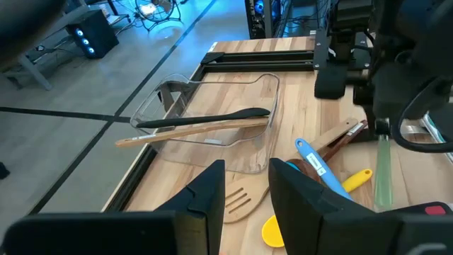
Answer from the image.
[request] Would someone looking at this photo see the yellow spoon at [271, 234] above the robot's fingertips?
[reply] no
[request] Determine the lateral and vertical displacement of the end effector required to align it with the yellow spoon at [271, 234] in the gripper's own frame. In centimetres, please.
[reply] right 5.0 cm / down 19.2 cm
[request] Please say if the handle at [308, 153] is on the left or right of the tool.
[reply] right
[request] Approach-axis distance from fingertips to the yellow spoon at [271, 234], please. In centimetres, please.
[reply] 15.5 cm
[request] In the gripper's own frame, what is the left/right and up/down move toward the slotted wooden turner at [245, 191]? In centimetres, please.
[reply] right 1.9 cm / down 17.2 cm
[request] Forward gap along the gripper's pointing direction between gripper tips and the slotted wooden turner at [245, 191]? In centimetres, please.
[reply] 22.8 cm
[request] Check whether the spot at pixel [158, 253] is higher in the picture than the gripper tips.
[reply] no
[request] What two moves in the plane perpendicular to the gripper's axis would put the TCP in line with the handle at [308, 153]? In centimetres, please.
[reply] right 12.2 cm / down 10.9 cm
